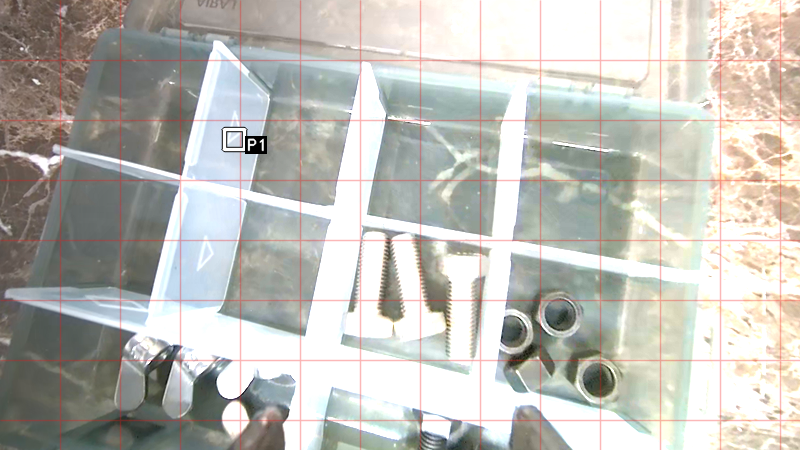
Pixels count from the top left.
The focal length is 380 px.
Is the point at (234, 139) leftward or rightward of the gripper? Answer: Left.
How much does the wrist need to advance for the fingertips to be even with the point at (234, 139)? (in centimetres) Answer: 13.4 cm.
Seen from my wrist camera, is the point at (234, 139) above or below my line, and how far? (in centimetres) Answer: Up by 3.2 cm.
